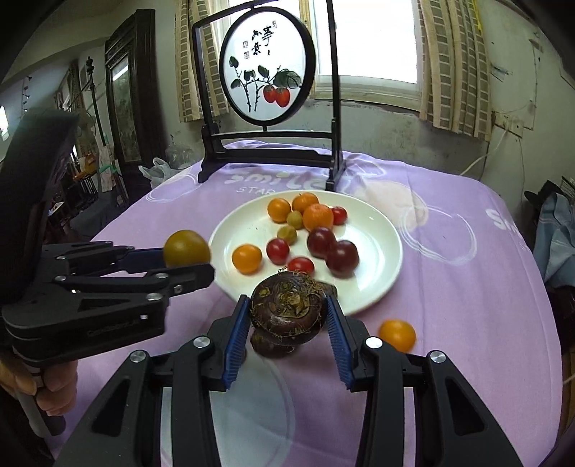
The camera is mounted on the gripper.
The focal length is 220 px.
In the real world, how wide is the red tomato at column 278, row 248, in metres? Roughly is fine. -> 0.03
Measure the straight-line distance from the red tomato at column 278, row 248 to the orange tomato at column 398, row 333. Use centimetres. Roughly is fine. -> 17
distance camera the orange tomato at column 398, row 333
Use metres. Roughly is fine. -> 0.18
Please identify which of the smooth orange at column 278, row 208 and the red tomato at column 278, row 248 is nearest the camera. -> red tomato
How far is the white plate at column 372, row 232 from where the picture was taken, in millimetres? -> 311
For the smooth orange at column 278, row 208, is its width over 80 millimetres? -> No
